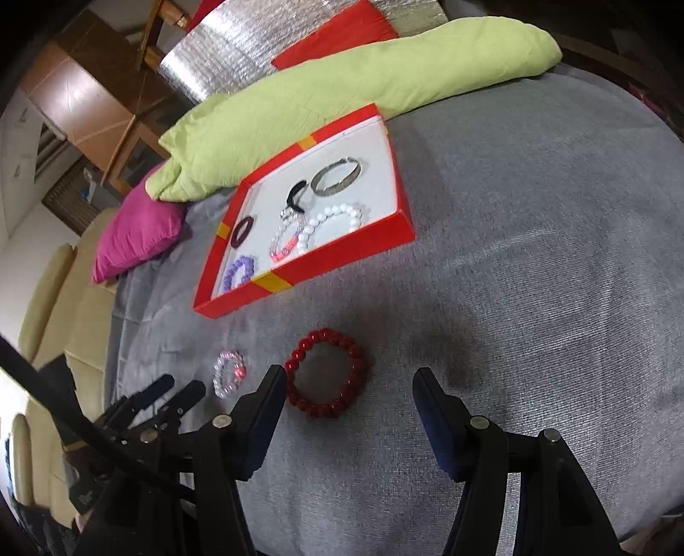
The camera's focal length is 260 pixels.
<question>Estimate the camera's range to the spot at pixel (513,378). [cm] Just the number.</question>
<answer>11.0</answer>
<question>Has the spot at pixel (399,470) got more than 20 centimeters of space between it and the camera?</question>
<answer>No</answer>
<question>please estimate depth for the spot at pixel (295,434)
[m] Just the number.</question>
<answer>0.163</answer>
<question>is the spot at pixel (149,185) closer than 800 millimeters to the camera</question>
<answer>Yes</answer>
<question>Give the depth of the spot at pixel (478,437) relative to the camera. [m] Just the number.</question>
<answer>0.067</answer>
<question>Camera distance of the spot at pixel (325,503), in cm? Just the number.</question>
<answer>13.1</answer>
